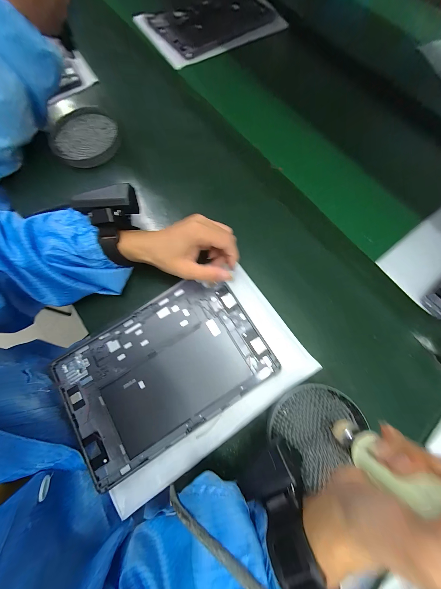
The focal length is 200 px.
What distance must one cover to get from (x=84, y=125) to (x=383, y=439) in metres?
0.60

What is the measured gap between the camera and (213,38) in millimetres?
454

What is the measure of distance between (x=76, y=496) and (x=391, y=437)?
344 millimetres

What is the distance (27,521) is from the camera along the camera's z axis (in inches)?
7.04

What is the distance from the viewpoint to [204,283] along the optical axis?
0.29 meters

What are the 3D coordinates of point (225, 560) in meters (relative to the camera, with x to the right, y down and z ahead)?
(0.004, 0.190, 0.145)

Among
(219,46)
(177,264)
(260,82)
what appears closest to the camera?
(177,264)

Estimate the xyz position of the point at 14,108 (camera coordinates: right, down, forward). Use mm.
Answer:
(-303, -275, 298)

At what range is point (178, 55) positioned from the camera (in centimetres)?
43.2

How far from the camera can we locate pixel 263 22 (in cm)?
44.8

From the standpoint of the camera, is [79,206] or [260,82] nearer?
[79,206]

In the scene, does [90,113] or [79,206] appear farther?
[90,113]

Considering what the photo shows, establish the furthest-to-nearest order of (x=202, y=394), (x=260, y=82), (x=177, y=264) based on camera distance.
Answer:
(x=260, y=82) → (x=202, y=394) → (x=177, y=264)

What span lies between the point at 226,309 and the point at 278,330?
7.5cm

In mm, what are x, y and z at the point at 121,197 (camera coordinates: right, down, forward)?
(-114, -111, 232)

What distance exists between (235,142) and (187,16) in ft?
1.39

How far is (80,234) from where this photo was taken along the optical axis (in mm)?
243

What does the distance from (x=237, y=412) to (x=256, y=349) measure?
0.260 ft

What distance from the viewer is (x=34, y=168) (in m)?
0.36

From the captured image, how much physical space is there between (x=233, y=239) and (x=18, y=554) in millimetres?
336

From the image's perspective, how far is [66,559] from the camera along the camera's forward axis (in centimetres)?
20.3

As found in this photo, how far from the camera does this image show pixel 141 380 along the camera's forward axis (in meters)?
0.26

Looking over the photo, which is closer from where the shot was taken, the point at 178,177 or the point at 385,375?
the point at 385,375
